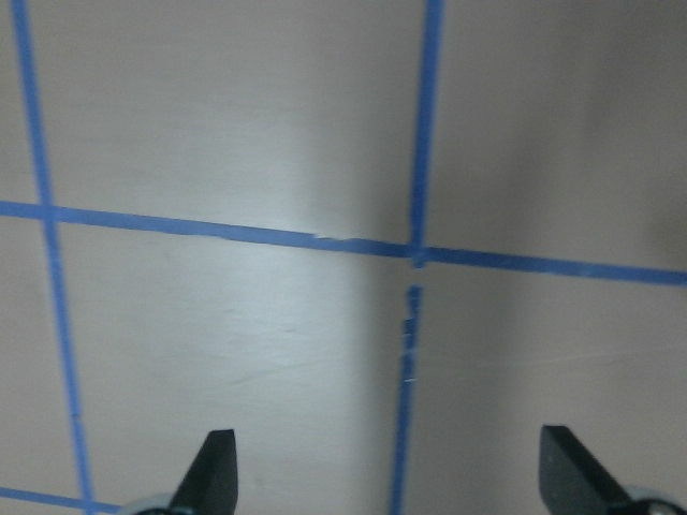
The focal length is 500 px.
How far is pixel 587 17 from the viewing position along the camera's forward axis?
268 millimetres

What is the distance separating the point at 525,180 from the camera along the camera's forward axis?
294mm

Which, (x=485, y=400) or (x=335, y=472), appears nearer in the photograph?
(x=485, y=400)

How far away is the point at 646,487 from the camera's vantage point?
0.348 m

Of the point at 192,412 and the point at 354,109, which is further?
the point at 192,412

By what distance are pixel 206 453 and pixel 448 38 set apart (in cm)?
24.5

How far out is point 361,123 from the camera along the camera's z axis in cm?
29.2

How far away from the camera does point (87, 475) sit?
1.261ft

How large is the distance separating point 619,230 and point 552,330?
7.4cm

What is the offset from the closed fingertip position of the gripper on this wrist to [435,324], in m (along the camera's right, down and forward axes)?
(0.045, -0.015, 0.164)

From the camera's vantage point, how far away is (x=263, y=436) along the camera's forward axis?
1.183 feet

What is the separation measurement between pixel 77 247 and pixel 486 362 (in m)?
0.280

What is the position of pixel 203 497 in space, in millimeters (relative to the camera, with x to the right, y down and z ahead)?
(-33, 54, 114)

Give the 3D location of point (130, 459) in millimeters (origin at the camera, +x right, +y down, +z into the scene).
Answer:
(-164, 152, 377)

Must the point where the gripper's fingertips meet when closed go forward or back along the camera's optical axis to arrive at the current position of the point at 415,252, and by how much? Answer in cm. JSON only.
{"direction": "forward", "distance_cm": 15.1}

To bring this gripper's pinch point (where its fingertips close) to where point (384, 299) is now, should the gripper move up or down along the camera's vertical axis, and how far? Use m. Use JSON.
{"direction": "up", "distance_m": 0.031}

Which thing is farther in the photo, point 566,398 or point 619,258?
point 566,398

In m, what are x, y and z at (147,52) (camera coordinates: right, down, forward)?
(-0.116, -0.121, 0.289)

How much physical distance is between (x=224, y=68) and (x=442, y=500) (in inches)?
12.97

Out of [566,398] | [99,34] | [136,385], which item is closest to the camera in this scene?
[99,34]

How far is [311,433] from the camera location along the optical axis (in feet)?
1.170

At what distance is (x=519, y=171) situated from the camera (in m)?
0.293

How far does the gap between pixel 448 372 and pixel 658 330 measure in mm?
134

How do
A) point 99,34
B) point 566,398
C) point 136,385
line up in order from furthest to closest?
point 136,385 → point 566,398 → point 99,34

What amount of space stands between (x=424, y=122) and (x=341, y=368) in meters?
0.169

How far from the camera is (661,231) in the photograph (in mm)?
296

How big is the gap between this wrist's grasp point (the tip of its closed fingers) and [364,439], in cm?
20.7
